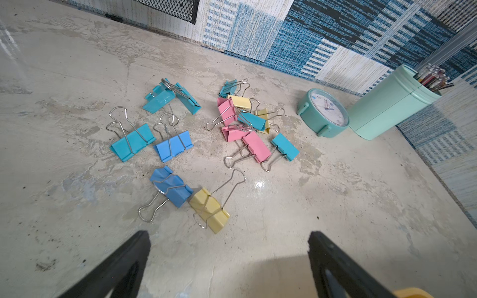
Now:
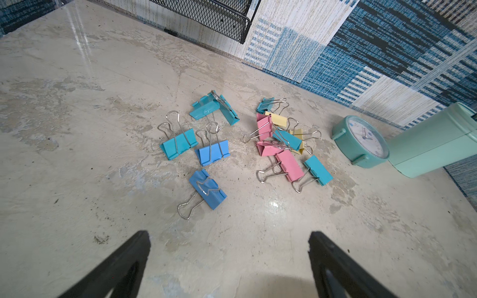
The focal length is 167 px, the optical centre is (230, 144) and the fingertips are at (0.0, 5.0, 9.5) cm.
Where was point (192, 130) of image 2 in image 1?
[147, 125]
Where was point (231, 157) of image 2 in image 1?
[196, 147]
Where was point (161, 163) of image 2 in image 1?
[115, 166]
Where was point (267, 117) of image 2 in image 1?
[227, 100]
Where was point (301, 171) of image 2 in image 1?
[269, 150]
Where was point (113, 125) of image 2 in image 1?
[48, 133]
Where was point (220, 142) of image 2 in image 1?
[180, 134]
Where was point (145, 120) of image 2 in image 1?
[90, 121]
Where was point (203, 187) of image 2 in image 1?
[165, 185]
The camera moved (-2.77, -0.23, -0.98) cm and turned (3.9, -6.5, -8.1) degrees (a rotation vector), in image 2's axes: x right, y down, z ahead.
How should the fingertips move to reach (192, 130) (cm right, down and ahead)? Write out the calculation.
Same point in image 1: (147, 125)
Lens distortion: small
With the camera's turn undone = (147, 125) rotated by (-3.9, 6.5, 8.1) degrees = (172, 127)
Shift in x = 172 - 192 = -20 px
Pixels from centre = 172 - 230 = -58 px
Depth = (focal length * move right - pixels from centre * move ahead) / shift = (167 * (-2.77) - (-58) * (-0.98)) / (-20) = (-462.59 - 56.84) / (-20) = -519.43 / (-20) = 26.0 cm
Right of the camera ~ -6.0 cm
Down from the camera ~ -2.0 cm
From the fingertips = (right, down, depth) - fingertips = (-6.0, -2.0, 26.0) - (0.0, 5.0, 9.5) = (-6.0, -7.0, 16.5) cm
Between the fingers? no
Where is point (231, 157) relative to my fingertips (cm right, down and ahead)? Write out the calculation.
Same point in image 1: (196, 147)
Lens distortion: small
With the camera's turn undone = (196, 147) rotated by (-3.9, 6.5, 8.1) degrees = (214, 155)
Shift in x = 214 - 231 = -17 px
Pixels from centre = 214 - 230 = -16 px
Depth = (focal length * move right - pixels from centre * move ahead) / shift = (167 * (-2.77) - (-16) * (-0.98)) / (-17) = (-462.59 - 15.68) / (-17) = -478.27 / (-17) = 28.1 cm
Right of the camera ~ 0.2 cm
Down from the camera ~ 2.0 cm
From the fingertips = (right, down, depth) - fingertips = (0.2, 2.0, 28.1) - (0.0, 5.0, 9.5) = (0.2, -3.0, 18.6) cm
Between the fingers? no
